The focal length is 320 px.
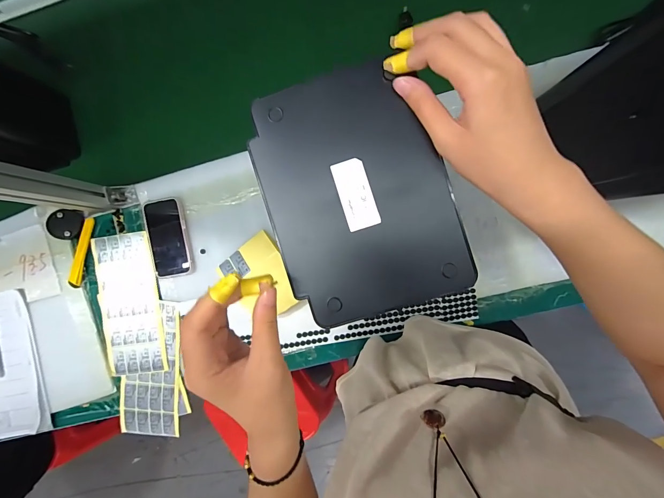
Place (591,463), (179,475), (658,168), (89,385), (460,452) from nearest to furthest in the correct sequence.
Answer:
1. (591,463)
2. (460,452)
3. (658,168)
4. (89,385)
5. (179,475)

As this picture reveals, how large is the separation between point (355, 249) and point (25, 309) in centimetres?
77.4

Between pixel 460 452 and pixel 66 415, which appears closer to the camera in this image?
pixel 460 452

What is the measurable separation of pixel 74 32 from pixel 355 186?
29.61 inches

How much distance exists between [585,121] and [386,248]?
379 millimetres

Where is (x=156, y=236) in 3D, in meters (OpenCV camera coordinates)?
(-0.339, -0.024, 0.623)

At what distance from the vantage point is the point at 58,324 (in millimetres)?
664

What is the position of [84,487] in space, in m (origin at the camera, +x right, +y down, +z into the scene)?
(-1.132, 1.088, 1.473)

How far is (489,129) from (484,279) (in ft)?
1.455

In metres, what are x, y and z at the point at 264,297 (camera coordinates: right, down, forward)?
(-0.048, 0.035, 0.230)

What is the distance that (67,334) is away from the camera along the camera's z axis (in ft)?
2.180

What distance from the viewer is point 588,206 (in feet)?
0.754

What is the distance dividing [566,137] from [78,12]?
2.981ft

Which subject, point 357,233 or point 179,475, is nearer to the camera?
point 357,233

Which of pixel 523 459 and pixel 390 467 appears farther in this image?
pixel 390 467

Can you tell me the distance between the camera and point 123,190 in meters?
0.626

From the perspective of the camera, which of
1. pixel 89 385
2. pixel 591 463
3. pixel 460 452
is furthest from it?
pixel 89 385

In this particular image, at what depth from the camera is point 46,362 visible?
0.662m

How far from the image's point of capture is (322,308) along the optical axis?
10.08 inches

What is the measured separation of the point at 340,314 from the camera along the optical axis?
256 mm

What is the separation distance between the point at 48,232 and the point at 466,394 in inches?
30.72

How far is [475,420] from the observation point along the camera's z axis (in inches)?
11.96

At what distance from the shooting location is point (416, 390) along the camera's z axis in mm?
349
